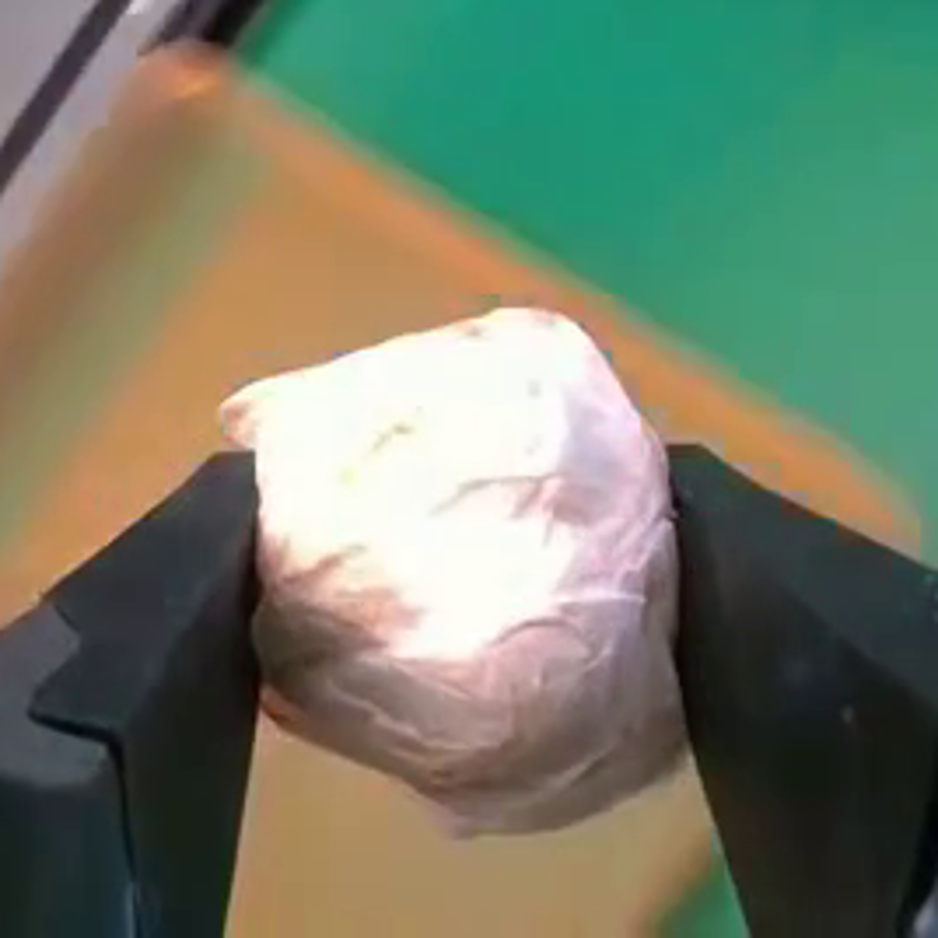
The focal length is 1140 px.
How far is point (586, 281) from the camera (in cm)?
32.8
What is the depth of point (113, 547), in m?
0.083
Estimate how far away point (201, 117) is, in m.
0.360
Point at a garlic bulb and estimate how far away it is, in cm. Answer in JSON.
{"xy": [463, 551], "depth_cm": 8.9}
